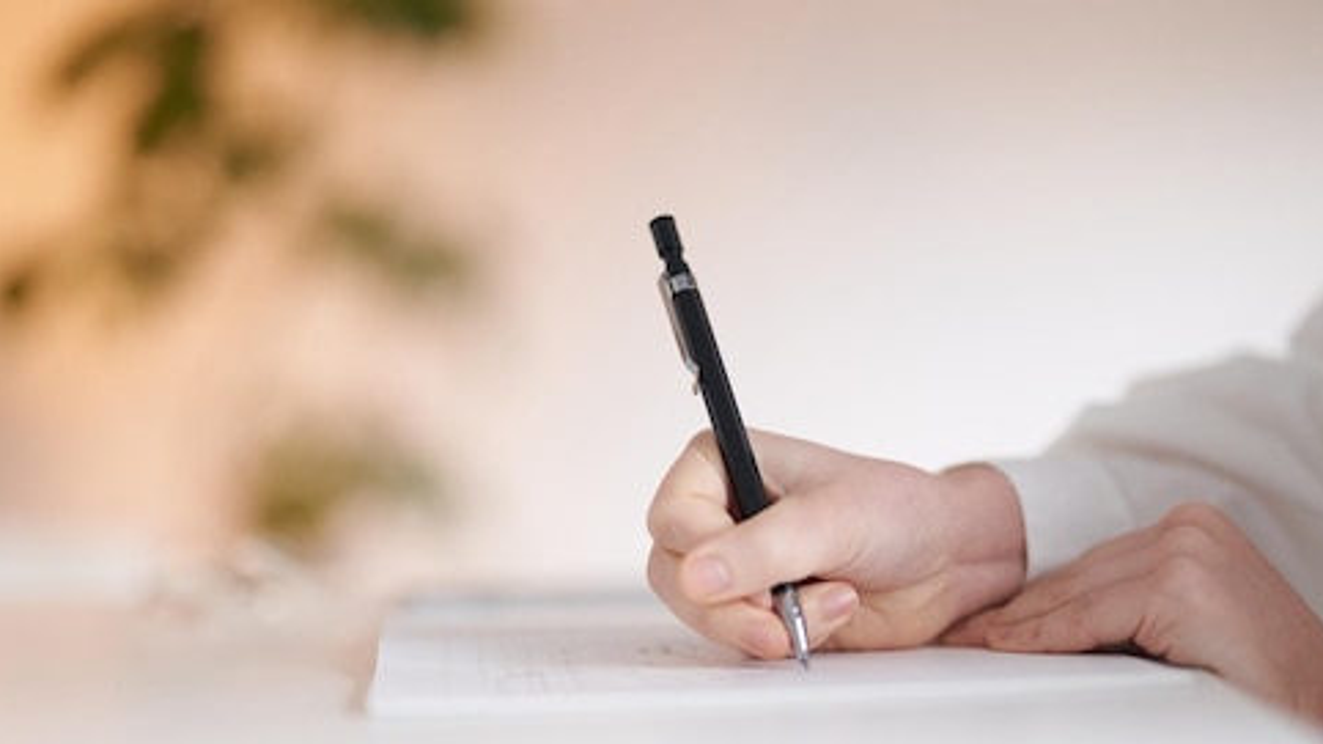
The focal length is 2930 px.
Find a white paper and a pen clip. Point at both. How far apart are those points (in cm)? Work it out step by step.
White paper: at (671, 663), depth ≈ 89.7 cm
Pen clip: at (679, 330), depth ≈ 92.3 cm
Difference across the image ≈ 10.4 cm
Depth difference = 92.3 − 89.7 = 2.6 cm
Distance = √(difference across the image² + depth difference²) = √(10.4² + 2.6²) = 10.7 cm
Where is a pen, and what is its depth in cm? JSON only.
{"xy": [720, 413], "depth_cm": 89.9}
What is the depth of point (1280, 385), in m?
1.079
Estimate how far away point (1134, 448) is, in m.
1.071
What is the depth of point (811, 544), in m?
0.883
